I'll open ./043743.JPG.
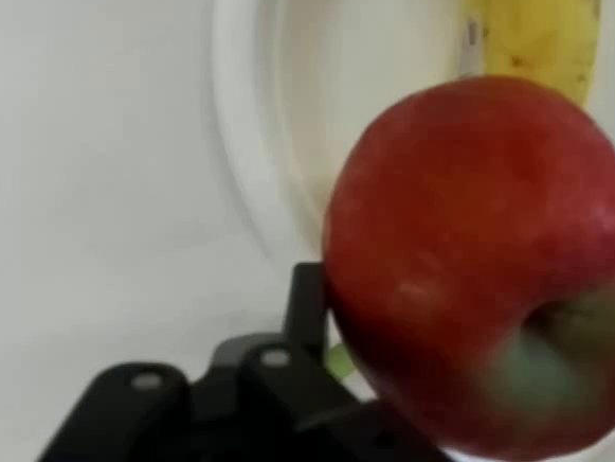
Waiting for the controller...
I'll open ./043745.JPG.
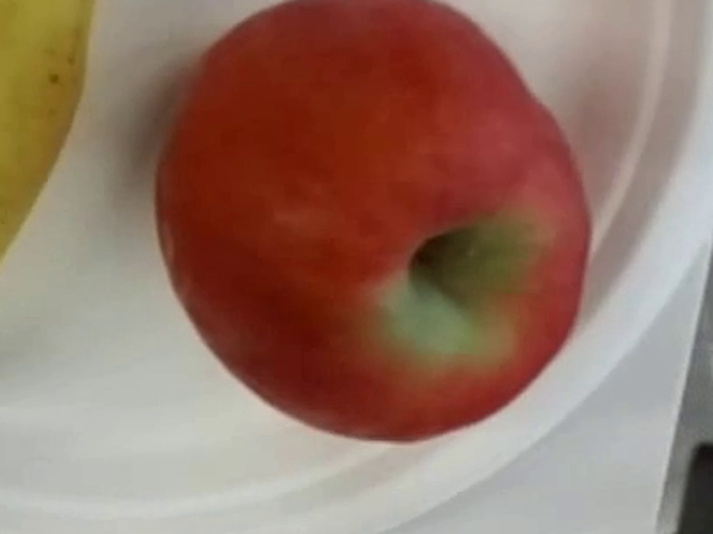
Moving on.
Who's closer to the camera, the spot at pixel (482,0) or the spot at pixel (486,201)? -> spot at pixel (486,201)
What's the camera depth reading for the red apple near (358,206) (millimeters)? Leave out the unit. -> 199
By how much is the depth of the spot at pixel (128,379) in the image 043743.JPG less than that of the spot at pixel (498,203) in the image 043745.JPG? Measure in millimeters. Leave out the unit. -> 94
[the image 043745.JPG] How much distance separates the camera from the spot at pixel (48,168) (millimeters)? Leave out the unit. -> 230
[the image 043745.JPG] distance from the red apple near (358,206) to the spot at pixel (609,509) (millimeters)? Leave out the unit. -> 137
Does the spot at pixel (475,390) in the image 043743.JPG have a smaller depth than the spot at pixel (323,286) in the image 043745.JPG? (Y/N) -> Y
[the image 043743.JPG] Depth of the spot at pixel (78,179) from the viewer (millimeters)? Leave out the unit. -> 250
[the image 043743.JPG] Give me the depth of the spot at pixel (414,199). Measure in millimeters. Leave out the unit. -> 126
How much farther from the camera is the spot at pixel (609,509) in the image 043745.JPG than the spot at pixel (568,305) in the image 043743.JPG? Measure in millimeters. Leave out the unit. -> 180
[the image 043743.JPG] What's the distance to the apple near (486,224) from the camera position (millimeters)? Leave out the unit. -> 120
